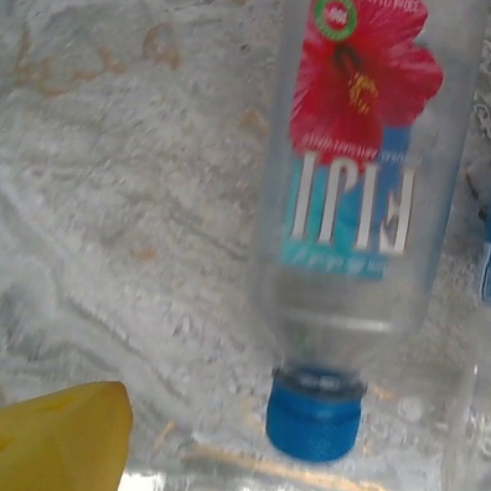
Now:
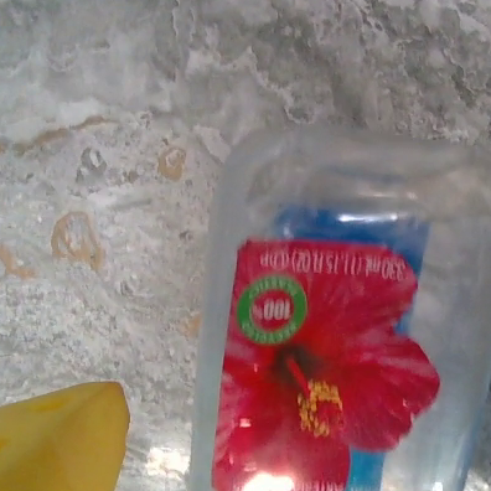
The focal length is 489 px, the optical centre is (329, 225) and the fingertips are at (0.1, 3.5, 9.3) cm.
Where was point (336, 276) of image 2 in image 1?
[375, 5]
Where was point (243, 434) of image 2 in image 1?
[312, 100]
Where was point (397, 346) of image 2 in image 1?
[414, 54]
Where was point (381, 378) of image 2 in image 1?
[403, 77]
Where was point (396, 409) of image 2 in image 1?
[413, 97]
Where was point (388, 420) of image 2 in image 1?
[408, 104]
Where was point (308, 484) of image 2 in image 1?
[353, 146]
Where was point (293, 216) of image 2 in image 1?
out of view
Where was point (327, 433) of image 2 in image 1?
[367, 111]
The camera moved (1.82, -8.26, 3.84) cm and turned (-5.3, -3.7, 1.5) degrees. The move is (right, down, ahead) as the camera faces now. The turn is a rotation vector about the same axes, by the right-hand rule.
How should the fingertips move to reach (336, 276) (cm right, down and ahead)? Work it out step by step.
Match in image 1: (375, 5)
Lens distortion: small
Corrected for the turn = (375, 5) rotated by (5.3, 3.7, -1.5) degrees = (403, -56)
Disparity in y = -56 − 276 = -332 px
Pixels from centre = -56 − 225 = -281 px
Depth = (focal length × move down − pixels from centre × move ahead) ÷ disparity = (489 × (-8.26) − (-281) × 3.84) ÷ (-332) = (-4039.14 − (-1079.04)) ÷ (-332) = -2960.1 ÷ (-332) = 8.9 cm
Right of the camera = (x − centre x) × depth ÷ focal length = (336 − 329) × 8.9 ÷ 489 = 0.1 cm
Down from the camera = (y − centre y) × depth ÷ focal length = (276 − 225) × 8.9 ÷ 489 = 0.9 cm
From the fingertips = (right, down, depth) − fingertips = (0.1, 0.9, 8.9) − (0.1, 3.5, 9.3) = (0.0, -2.6, -0.4) cm
Would closing now pinch that exact spot? no
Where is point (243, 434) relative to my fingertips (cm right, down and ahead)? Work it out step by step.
Match in image 1: (312, 100)
Lens distortion: small
Corrected for the turn = (312, 100) rotated by (5.3, 3.7, -1.5) degrees = (340, 51)
Disparity in y = 51 − 434 = -383 px
Pixels from centre = 51 − 225 = -174 px
Depth = (focal length × move down − pixels from centre × move ahead) ÷ disparity = (489 × (-8.26) − (-174) × 3.84) ÷ (-383) = (-4039.14 − (-668.16)) ÷ (-383) = -3370.98 ÷ (-383) = 8.8 cm
Right of the camera = (x − centre x) × depth ÷ focal length = (243 − 329) × 8.8 ÷ 489 = -1.5 cm
Down from the camera = (y − centre y) × depth ÷ focal length = (434 − 225) × 8.8 ÷ 489 = 3.8 cm
From the fingertips = (right, down, depth) − fingertips = (-1.5, 3.8, 8.8) − (0.1, 3.5, 9.3) = (-1.6, 0.3, -0.5) cm
Would closing now pinch that exact spot? yes
